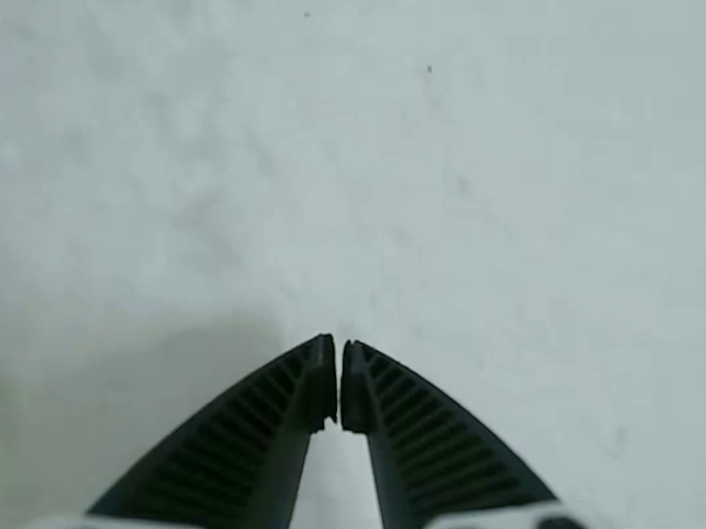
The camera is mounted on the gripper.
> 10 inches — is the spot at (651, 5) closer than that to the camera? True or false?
True.
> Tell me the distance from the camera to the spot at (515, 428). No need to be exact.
6 inches.
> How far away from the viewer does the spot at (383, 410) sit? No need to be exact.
4 inches.
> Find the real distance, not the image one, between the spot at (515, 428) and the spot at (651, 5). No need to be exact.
5 inches.
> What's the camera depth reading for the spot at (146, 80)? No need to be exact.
6 inches.
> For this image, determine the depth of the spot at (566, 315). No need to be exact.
6 inches.
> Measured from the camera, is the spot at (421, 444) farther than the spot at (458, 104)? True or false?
False.
